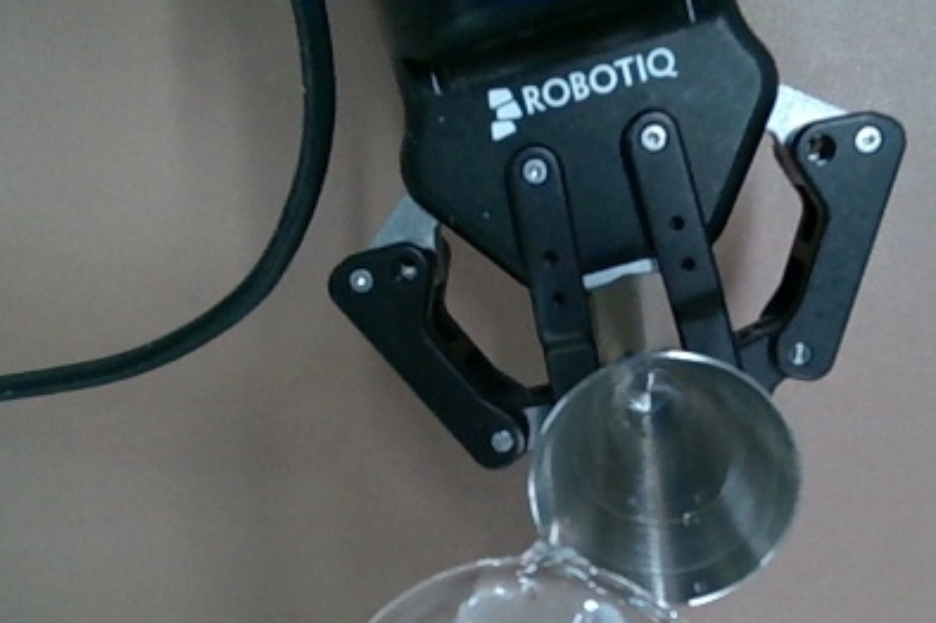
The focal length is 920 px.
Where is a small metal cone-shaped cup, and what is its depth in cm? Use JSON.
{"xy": [668, 474], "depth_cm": 16.9}
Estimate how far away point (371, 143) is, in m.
0.302
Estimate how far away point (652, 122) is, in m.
0.165
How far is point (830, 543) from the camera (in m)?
0.320
